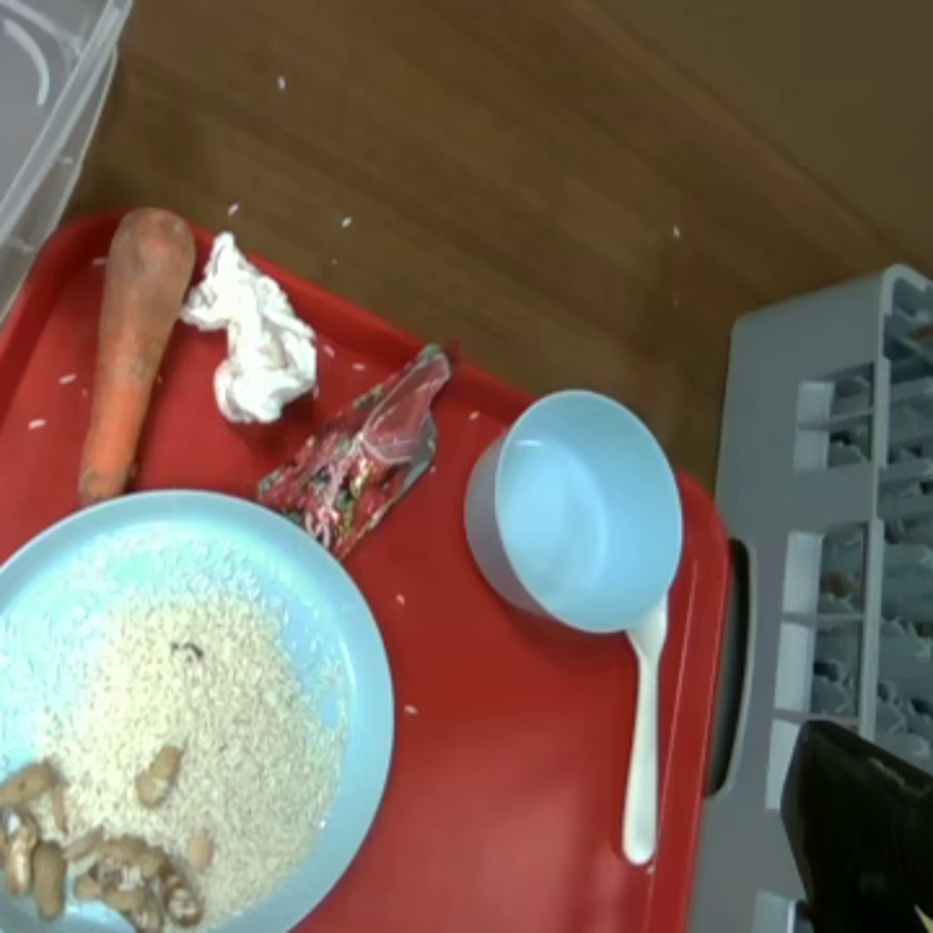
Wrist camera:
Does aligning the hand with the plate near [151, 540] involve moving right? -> No.
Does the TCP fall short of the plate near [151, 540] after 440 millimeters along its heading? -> No.
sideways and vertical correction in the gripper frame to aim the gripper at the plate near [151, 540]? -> Left 97 millimeters and down 109 millimeters.
